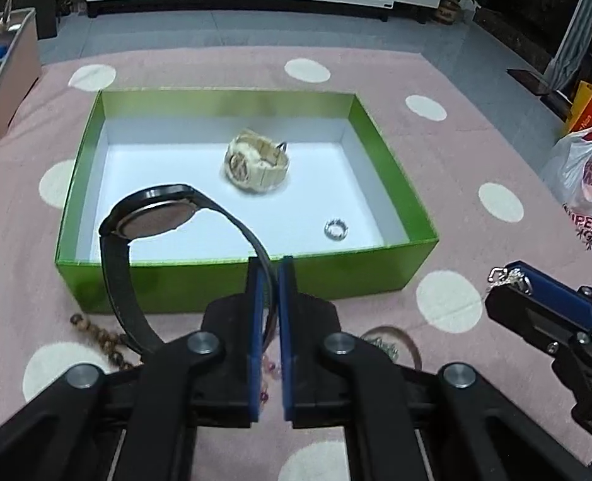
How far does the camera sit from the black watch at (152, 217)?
127 millimetres
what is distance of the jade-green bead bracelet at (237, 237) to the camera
Not in the image
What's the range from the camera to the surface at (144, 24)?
1468 millimetres
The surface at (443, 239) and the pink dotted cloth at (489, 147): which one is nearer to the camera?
The surface at (443, 239)
